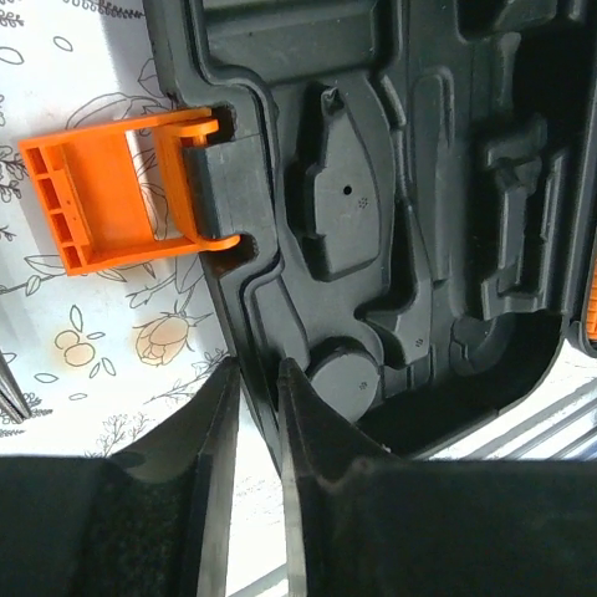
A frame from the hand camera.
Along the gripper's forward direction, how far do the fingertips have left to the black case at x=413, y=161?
roughly 61 millimeters

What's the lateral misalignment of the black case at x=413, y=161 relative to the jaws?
right by 53 millimeters

